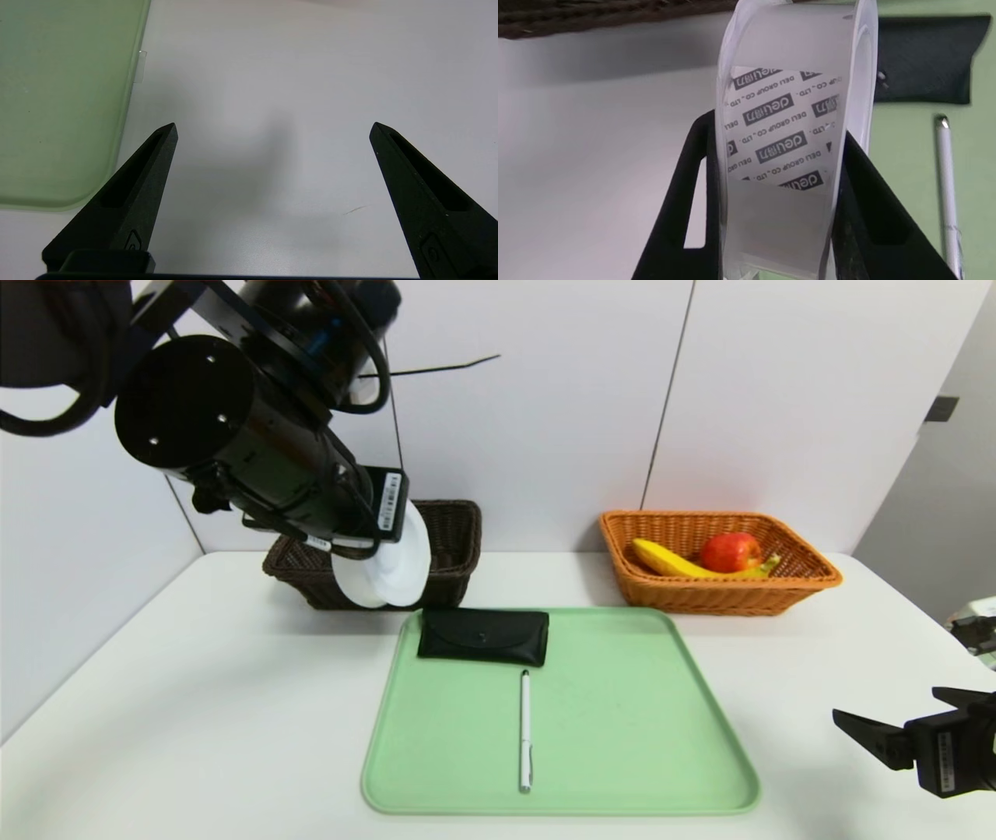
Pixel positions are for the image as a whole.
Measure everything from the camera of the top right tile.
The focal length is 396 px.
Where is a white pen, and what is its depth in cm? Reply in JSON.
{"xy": [947, 192], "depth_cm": 32.2}
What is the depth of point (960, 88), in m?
0.308
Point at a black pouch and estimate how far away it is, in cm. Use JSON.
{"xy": [926, 58], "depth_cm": 29.8}
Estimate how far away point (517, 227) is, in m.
0.349
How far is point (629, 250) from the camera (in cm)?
34.0
